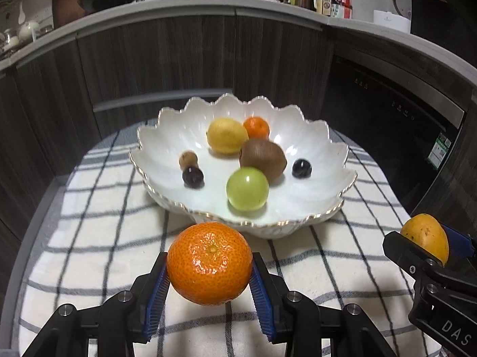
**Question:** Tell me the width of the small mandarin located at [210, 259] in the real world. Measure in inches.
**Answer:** 1.7

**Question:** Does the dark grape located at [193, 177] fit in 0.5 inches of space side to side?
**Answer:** no

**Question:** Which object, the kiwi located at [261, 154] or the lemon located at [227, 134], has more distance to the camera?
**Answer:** lemon

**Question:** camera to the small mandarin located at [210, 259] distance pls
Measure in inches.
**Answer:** 3.7

